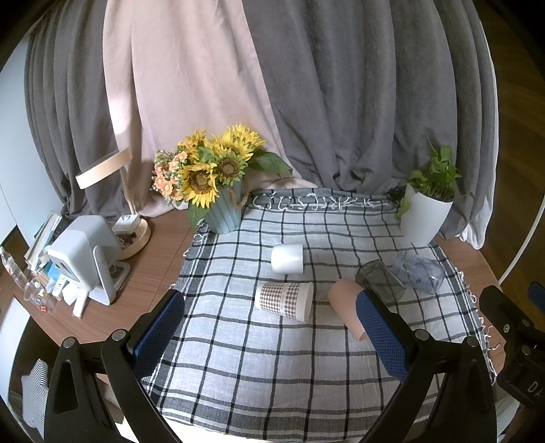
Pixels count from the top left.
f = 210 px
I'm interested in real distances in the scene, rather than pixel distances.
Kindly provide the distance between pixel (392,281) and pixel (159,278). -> About 54.9cm, straight-line.
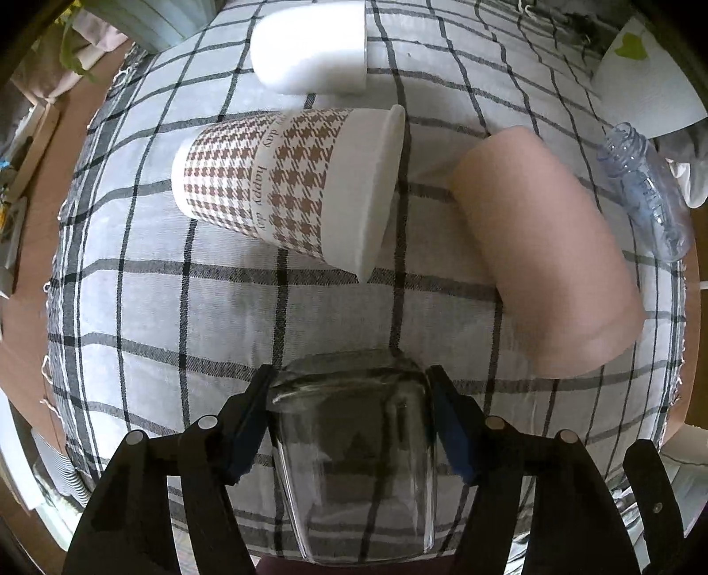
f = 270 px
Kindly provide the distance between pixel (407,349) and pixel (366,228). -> About 7.9cm, straight-line.
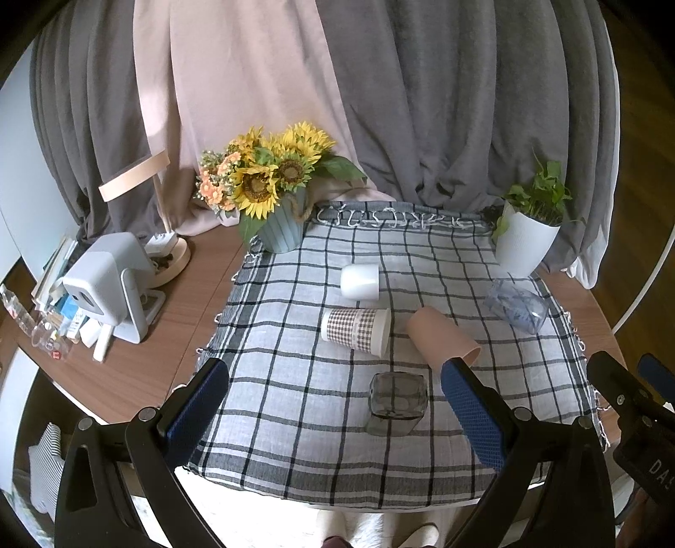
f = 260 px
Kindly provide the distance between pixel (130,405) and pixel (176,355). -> About 13.9cm, straight-line.
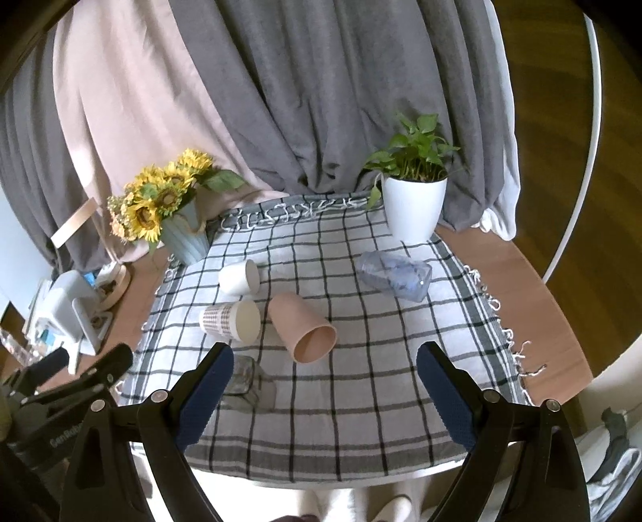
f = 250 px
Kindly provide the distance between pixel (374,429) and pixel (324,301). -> About 23.7cm, straight-line.
